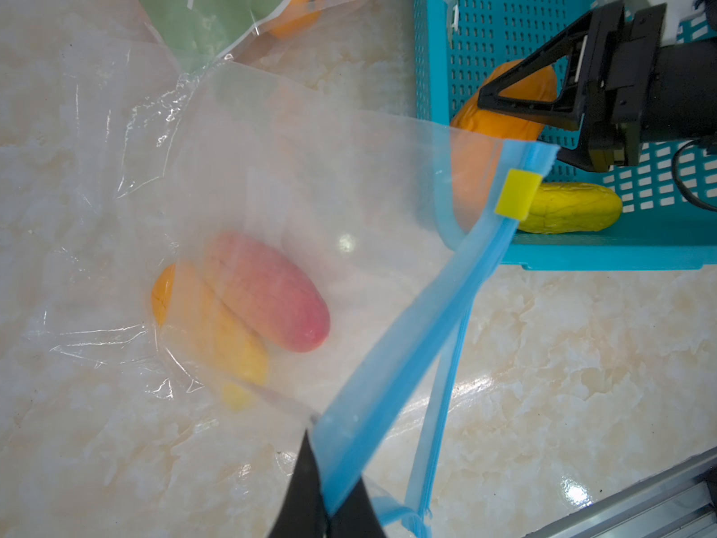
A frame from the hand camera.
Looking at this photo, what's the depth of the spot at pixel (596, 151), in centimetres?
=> roughly 23.1 centimetres
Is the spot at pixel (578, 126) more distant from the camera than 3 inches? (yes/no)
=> yes
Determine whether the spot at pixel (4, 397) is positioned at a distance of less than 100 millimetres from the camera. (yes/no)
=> no
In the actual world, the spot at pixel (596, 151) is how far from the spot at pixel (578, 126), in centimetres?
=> roughly 3.4 centimetres
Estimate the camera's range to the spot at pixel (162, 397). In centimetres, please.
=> roughly 24.4 centimetres
